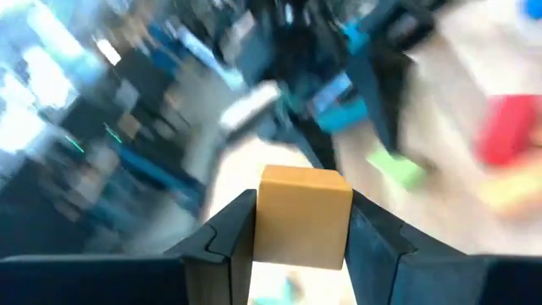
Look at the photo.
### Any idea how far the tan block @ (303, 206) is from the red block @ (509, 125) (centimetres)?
Taking depth into account, the tan block @ (303, 206) and the red block @ (509, 125) are 25.0 centimetres apart.

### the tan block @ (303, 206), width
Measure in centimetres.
Measured across, the tan block @ (303, 206) comes to 3.0 centimetres.

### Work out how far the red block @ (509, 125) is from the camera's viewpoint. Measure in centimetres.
Along the camera's viewing axis, the red block @ (509, 125) is 23.7 centimetres out.

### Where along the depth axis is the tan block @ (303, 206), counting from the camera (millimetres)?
The z-distance from the camera to the tan block @ (303, 206) is 87 millimetres.

